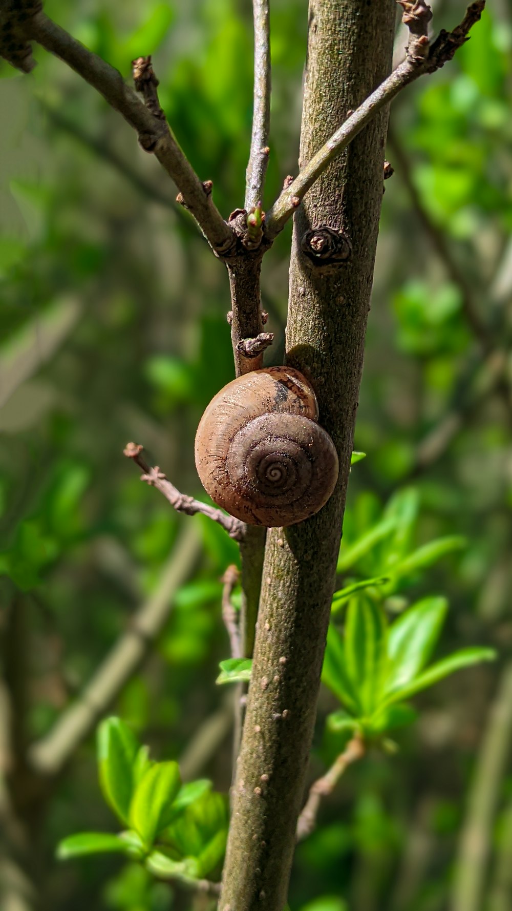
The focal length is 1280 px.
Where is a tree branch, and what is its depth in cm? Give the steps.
Pixel: (136, 119)
Edge pixels: (19, 0), (234, 242)
Apparent size = sqrt((234 - 19)**2 + (242 - 0)**2) = 324 px
Physical size ~ 4.8 cm
Depth = focal length * physical size / apparent size = 1280 * 4.8 / 324 = 19.0 cm
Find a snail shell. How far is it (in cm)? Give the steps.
Pixel: (266, 449)
Edge pixels: (251, 373), (280, 524)
Apparent size = sqrt((280 - 251)**2 + (524 - 373)**2) = 154 px
Physical size ~ 2.5 cm
Depth = focal length * physical size / apparent size = 1280 * 2.5 / 154 = 20.8 cm
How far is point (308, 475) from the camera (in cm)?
20.1
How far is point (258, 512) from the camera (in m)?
0.206
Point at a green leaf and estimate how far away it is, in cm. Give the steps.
Pixel: (365, 649)
Edge pixels: (363, 596), (368, 714)
Apparent size = sqrt((368 - 363)**2 + (714 - 596)**2) = 118 px
Physical size ~ 2.5 cm
Depth = focal length * physical size / apparent size = 1280 * 2.5 / 118 = 27.1 cm
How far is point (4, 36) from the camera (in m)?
0.195
